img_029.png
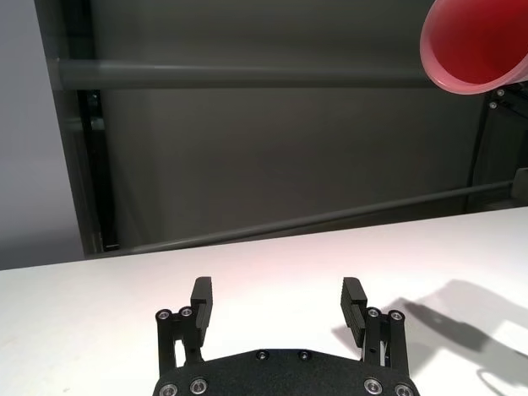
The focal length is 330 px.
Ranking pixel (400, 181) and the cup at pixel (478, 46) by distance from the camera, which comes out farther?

Pixel (400, 181)

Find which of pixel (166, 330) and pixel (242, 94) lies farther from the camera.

Pixel (242, 94)

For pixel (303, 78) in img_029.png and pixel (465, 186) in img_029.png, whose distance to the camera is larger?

Pixel (465, 186) in img_029.png

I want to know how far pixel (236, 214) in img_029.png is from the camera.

96.0 cm

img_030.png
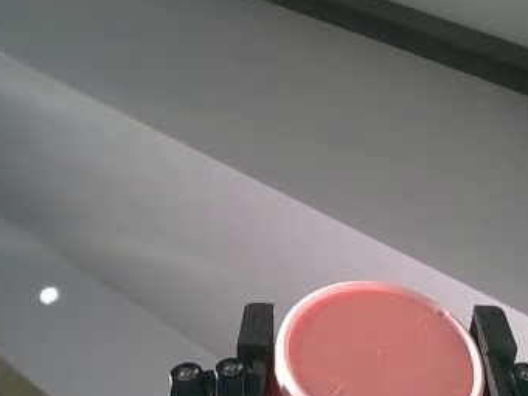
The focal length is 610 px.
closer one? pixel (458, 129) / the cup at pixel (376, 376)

The cup at pixel (376, 376)

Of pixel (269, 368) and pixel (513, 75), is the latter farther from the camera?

Yes

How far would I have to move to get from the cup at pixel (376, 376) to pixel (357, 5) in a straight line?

97.2 cm

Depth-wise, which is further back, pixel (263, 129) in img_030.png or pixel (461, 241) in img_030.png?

Pixel (263, 129) in img_030.png

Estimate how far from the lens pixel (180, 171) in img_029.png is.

85.2 cm

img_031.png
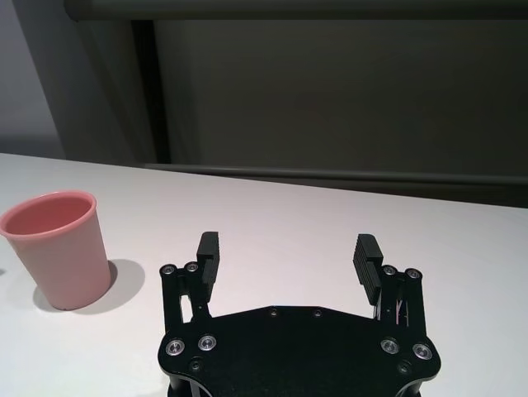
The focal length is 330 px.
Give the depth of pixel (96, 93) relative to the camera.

70.7 cm

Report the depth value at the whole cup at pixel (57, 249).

23.7 cm

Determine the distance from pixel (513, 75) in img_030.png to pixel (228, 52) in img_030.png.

42.8 cm

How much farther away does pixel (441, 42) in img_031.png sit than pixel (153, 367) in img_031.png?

53.2 cm

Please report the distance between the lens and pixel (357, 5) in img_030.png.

103.6 cm

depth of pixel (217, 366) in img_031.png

9.7 cm

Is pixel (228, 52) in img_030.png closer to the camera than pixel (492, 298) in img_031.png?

No

